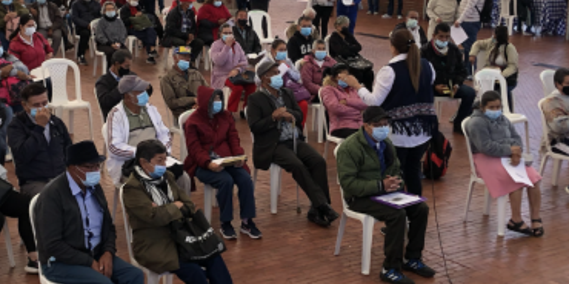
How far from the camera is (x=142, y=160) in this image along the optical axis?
7.03 meters

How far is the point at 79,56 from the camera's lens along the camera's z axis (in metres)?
18.9

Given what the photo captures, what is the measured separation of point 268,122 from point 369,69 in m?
3.55

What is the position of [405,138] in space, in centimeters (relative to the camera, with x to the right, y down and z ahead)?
(112, -3, 949)

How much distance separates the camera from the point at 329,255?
9.01 meters

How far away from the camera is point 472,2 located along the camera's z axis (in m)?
17.1

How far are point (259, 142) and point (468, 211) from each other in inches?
87.5

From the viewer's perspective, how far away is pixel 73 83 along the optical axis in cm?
1692

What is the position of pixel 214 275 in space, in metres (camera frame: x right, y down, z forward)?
(-0.49, 0.94, 7.09)

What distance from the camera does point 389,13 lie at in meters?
28.5

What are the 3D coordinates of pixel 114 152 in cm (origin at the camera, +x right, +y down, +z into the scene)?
(-151, 10, 899)

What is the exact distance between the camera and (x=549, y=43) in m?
23.8

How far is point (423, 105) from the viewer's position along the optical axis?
947 cm

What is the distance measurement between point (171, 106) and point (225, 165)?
217 cm

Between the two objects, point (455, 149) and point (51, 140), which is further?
point (455, 149)

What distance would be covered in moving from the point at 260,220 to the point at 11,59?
13.7 feet

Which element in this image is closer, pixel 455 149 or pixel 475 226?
pixel 475 226

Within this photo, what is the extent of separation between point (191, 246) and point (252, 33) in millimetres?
8782

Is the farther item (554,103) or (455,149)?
(455,149)

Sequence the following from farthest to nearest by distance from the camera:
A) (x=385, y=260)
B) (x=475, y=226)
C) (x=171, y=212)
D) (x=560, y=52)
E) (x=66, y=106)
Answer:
(x=560, y=52), (x=66, y=106), (x=475, y=226), (x=385, y=260), (x=171, y=212)

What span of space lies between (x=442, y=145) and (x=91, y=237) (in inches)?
220

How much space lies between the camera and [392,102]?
9.44m

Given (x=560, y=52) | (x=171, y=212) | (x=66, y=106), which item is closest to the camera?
(x=171, y=212)
